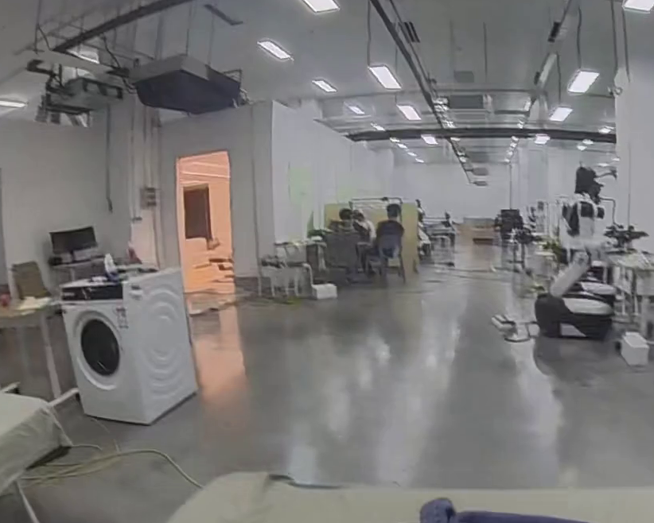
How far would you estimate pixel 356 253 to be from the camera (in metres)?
7.205

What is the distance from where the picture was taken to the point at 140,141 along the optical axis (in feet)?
24.931

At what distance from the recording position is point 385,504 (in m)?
0.912

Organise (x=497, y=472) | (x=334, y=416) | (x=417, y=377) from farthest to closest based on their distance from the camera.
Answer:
1. (x=417, y=377)
2. (x=334, y=416)
3. (x=497, y=472)

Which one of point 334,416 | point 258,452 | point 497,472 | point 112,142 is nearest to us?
point 497,472

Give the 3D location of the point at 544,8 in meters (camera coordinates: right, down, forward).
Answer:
(3.385, -4.555, 6.483)

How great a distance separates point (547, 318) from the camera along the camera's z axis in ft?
12.132

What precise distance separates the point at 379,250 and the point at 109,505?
19.685 feet

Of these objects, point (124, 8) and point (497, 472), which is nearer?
point (497, 472)

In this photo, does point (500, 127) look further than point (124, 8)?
Yes

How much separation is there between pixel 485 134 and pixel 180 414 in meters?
6.938

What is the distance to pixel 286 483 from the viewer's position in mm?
1039

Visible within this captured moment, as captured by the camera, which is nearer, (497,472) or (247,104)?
(497,472)

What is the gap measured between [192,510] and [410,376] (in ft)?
7.809

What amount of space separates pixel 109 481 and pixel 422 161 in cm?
723.7

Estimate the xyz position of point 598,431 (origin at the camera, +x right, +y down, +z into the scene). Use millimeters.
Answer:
(1391, 868, 1924)

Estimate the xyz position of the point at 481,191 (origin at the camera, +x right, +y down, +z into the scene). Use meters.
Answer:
(2.687, -1.297, 7.692)

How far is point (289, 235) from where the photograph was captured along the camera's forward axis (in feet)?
24.764

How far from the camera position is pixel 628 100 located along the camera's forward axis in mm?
5014

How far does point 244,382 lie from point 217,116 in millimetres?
5622

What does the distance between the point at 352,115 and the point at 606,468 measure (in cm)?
775.1

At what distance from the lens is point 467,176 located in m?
7.771

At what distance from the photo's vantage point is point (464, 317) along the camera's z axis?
4.717 m
